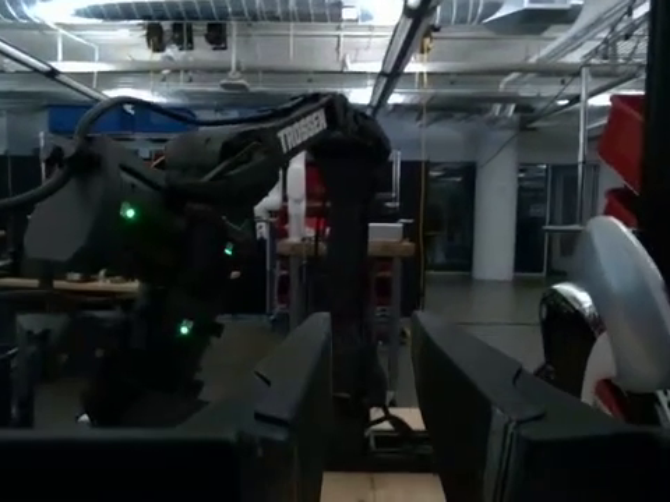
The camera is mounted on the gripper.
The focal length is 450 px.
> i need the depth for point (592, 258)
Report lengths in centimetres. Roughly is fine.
40 centimetres
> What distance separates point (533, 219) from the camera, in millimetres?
4947 millimetres
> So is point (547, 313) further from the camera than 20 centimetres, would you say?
yes
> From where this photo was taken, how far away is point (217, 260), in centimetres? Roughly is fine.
30 centimetres
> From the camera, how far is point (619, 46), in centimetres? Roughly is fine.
367 centimetres
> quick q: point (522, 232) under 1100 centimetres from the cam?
yes
